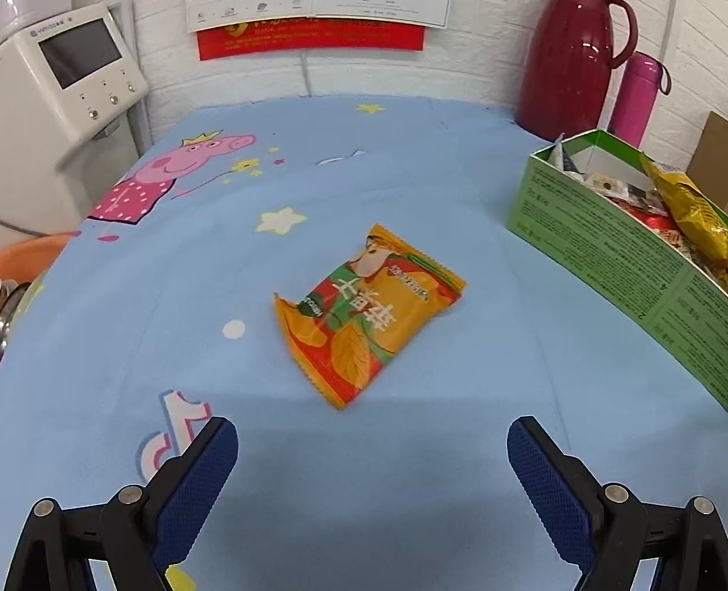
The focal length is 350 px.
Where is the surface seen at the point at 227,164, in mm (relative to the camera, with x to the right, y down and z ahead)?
(-149, -146, 350)

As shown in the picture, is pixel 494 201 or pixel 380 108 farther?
pixel 380 108

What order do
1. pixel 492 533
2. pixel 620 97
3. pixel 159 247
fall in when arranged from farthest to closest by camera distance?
pixel 620 97, pixel 159 247, pixel 492 533

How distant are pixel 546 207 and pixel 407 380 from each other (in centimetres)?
15.8

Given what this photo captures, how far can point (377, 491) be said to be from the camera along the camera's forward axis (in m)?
0.139

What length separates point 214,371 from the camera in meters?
0.179

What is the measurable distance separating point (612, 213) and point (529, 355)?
110mm

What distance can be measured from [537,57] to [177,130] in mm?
552

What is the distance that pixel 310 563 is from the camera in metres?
0.116

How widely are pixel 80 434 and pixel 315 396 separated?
5.76 inches

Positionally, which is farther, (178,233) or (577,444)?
(178,233)

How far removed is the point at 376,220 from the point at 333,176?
3.27 inches

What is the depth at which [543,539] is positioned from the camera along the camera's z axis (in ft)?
0.389

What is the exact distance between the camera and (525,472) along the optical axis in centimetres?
9.0

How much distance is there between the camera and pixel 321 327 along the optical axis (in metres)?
0.187

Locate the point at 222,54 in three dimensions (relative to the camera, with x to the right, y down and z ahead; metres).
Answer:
(-0.232, -0.400, 0.447)

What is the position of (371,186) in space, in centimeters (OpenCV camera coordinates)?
(0.7, -9.8, 30.8)

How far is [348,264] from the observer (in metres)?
0.213

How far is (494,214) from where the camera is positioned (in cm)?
28.4

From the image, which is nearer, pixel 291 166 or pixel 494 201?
pixel 494 201

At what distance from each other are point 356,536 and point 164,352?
0.148m

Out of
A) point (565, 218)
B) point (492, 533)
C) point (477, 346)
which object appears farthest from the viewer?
point (565, 218)

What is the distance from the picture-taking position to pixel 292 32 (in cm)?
42.9
